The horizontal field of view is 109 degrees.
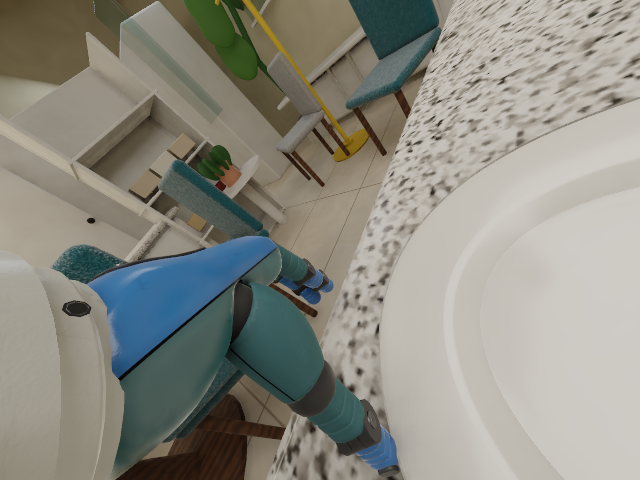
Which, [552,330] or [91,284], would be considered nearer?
[91,284]

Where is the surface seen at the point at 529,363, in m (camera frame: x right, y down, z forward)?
(0.097, 0.057, 0.107)

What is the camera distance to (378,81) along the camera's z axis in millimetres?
1373

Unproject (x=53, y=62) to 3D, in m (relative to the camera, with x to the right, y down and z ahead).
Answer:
(-3.159, -2.104, 2.722)

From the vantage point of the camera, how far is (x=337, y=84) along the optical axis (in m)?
2.498

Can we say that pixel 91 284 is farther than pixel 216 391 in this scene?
No

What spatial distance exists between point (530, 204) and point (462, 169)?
7.9 cm

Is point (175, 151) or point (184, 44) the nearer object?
point (175, 151)

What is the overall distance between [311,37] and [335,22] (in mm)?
325

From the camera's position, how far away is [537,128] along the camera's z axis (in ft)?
0.592

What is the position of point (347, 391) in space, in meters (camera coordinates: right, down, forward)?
(0.012, 0.067, 0.101)

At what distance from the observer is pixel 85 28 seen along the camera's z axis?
2.916m

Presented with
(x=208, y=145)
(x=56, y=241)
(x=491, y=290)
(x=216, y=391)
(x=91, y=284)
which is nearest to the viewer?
(x=91, y=284)

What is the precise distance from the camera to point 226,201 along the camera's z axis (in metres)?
1.103

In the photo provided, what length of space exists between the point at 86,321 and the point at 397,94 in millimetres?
1544

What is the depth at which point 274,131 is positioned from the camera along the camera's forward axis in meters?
3.226

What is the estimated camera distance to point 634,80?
0.503 feet

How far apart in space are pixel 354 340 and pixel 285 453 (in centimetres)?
9.1

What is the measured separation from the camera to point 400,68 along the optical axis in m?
1.255

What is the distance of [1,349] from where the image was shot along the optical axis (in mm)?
31

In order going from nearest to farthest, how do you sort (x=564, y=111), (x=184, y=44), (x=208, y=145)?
(x=564, y=111)
(x=208, y=145)
(x=184, y=44)

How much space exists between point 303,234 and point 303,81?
120.7 cm

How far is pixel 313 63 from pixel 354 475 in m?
3.498
